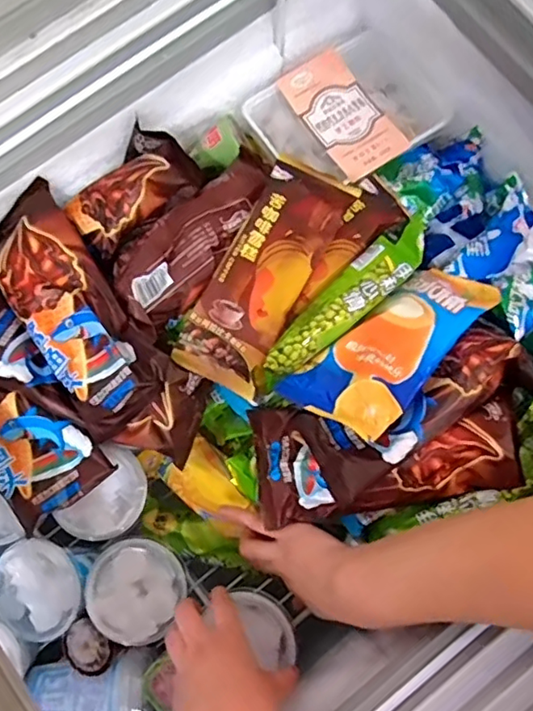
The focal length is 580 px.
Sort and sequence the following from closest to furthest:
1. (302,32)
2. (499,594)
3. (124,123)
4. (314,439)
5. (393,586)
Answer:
(499,594) → (393,586) → (314,439) → (124,123) → (302,32)

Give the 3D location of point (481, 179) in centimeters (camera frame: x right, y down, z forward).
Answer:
(21.1, -17.2, 58.7)

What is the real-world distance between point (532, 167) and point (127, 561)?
52.2cm

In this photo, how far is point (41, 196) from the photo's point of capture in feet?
1.647

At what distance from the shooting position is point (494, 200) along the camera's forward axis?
56.9 cm

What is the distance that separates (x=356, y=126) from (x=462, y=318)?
0.743 feet

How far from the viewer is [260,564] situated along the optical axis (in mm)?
510

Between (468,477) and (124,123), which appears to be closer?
(468,477)

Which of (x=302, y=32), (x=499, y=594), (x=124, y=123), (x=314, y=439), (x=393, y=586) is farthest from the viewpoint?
(x=302, y=32)

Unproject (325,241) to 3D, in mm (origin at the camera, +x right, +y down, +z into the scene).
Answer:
(49, -95, 493)

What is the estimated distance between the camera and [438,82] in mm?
587

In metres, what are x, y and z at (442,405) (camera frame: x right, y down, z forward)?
(0.136, 0.039, 0.453)

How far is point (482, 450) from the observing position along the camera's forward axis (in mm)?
457

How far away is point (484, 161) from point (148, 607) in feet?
1.758

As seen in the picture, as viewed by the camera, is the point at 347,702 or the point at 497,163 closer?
the point at 347,702

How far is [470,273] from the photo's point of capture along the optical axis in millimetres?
528

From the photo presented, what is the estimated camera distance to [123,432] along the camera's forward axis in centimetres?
47.8

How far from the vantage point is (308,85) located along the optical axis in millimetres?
598

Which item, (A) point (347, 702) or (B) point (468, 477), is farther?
(B) point (468, 477)

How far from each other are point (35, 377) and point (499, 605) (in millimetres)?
380

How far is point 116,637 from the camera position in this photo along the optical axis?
47.9 cm

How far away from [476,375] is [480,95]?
27.3 cm

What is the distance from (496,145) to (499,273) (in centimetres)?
13.8
